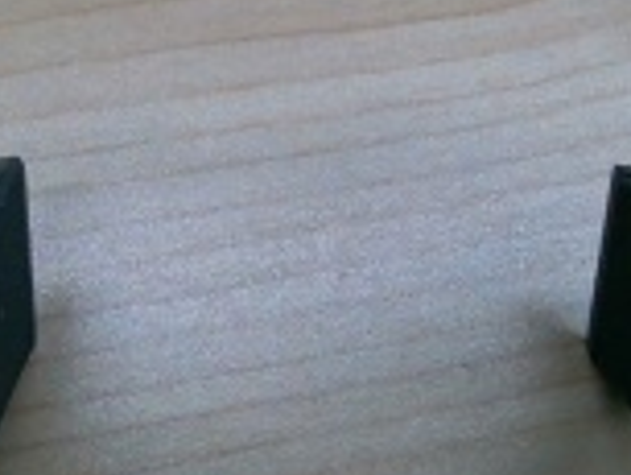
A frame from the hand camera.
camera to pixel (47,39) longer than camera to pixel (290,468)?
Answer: Yes
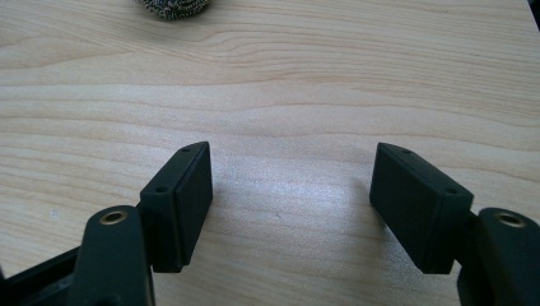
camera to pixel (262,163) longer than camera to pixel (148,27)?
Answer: No
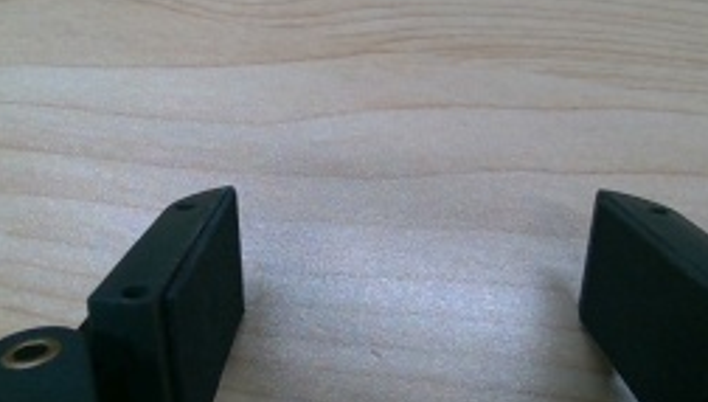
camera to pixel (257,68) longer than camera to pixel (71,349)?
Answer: Yes
